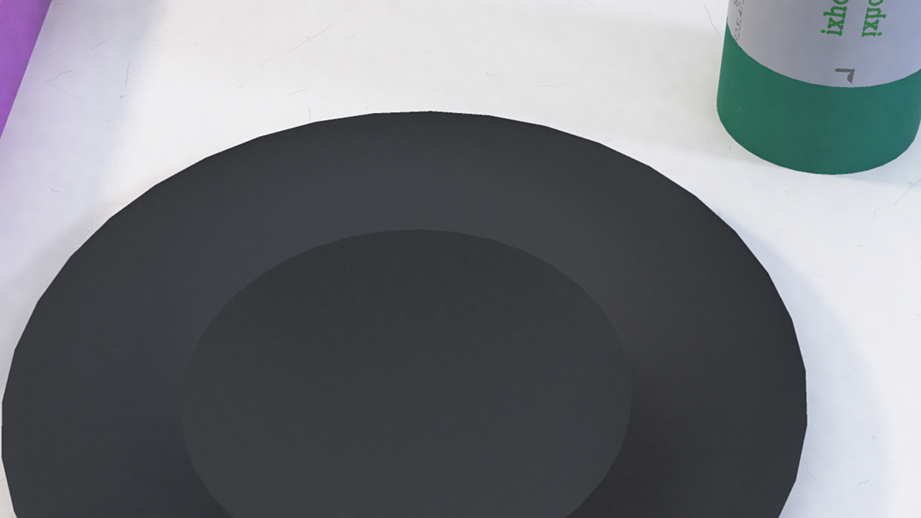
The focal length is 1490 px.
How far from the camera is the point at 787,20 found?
19.89 inches

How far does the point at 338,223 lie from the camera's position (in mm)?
520

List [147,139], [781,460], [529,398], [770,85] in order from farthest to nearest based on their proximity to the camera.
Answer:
[147,139], [770,85], [529,398], [781,460]

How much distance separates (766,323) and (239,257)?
0.580 feet

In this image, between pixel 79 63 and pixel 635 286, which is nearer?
pixel 635 286

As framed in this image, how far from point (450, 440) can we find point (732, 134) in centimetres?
18.0

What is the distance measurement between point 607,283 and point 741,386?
0.207ft

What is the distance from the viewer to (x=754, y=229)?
523 mm

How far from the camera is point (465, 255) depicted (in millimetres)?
511

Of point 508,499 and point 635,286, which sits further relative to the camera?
point 635,286

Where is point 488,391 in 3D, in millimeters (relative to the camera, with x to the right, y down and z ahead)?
(9, 41, 467)

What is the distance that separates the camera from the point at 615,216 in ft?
1.680

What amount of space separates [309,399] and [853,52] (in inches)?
8.51

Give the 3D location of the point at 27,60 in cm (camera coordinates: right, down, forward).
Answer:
(-17.4, -8.0, 60.0)

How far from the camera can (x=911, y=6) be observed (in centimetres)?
49.5

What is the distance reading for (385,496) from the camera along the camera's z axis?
43.9cm

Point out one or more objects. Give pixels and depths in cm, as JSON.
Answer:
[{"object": "plate", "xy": [409, 339], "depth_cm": 48.3}]

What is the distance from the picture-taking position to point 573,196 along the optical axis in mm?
520
